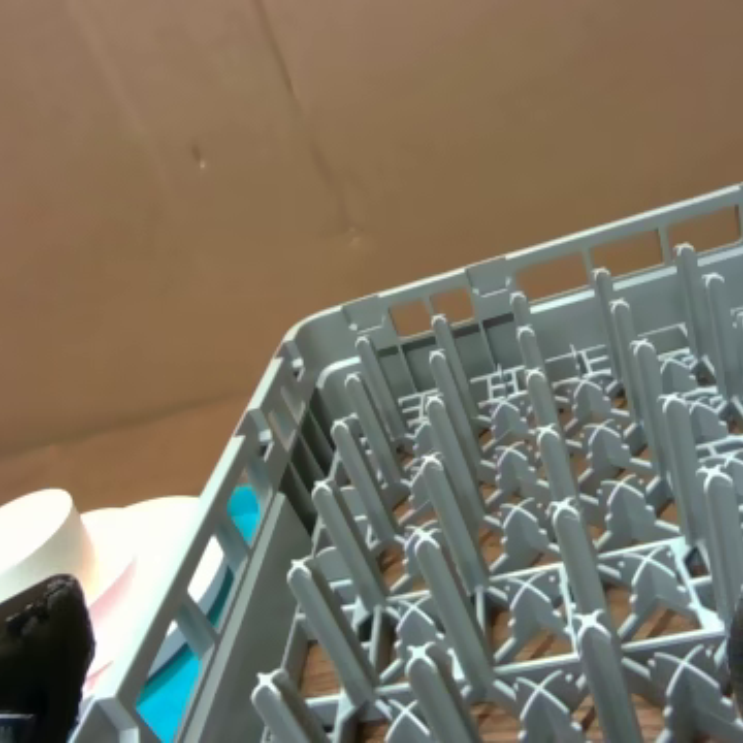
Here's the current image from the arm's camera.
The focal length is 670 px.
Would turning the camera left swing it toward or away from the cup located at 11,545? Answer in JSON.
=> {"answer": "toward"}
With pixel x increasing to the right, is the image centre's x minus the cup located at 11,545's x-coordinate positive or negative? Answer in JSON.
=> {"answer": "positive"}
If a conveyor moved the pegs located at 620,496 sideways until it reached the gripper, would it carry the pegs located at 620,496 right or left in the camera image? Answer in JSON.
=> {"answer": "left"}
